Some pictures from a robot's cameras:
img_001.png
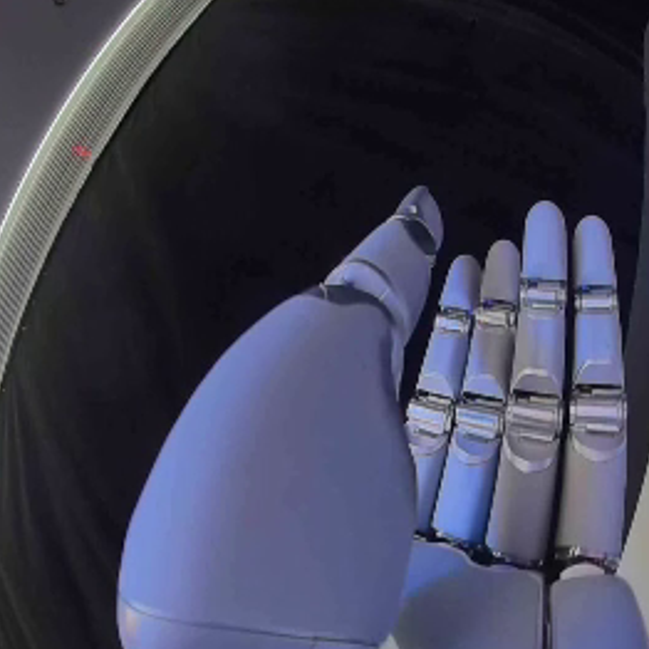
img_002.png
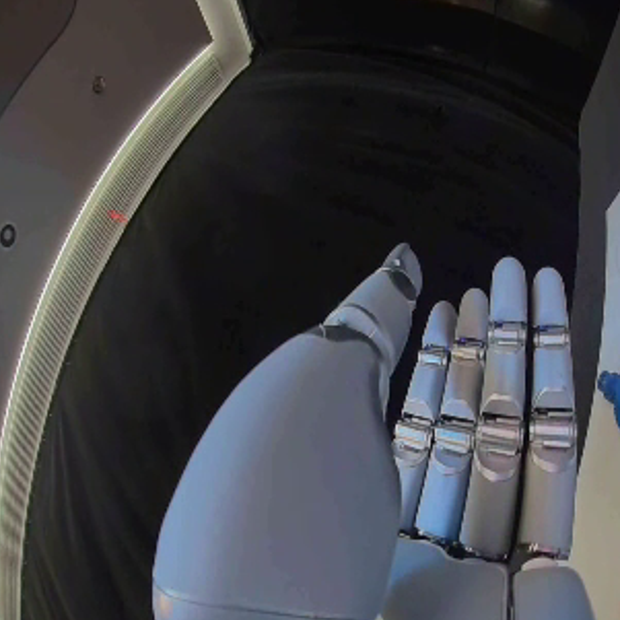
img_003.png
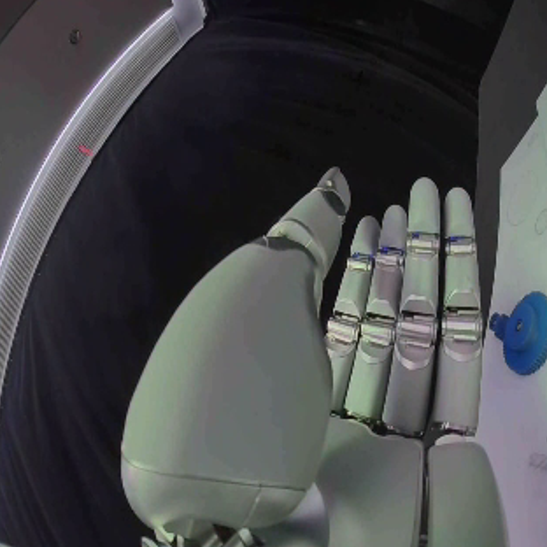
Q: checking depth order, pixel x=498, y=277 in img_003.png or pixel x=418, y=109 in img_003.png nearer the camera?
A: pixel x=498, y=277 in img_003.png
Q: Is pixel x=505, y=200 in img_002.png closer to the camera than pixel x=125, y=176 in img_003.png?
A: yep
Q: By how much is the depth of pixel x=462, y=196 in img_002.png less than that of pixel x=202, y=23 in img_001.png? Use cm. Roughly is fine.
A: 56 centimeters
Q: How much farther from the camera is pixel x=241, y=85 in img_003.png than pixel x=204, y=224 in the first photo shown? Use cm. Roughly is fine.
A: 12 centimeters
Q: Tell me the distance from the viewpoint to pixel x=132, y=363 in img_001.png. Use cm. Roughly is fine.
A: 77 centimeters
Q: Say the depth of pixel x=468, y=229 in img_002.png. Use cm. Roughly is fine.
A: 64 centimeters
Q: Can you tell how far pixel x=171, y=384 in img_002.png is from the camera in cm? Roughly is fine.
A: 76 centimeters
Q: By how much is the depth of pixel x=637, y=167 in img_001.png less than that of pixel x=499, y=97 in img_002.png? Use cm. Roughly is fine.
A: 29 centimeters
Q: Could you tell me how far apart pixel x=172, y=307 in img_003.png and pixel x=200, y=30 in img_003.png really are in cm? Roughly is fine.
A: 162 centimeters
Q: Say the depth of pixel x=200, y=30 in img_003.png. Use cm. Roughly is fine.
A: 133 centimeters
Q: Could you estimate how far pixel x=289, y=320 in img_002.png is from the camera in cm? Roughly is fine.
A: 70 centimeters
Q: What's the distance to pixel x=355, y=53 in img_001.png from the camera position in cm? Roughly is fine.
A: 85 centimeters
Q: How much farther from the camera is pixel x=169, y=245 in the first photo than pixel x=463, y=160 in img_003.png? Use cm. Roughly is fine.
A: 23 centimeters
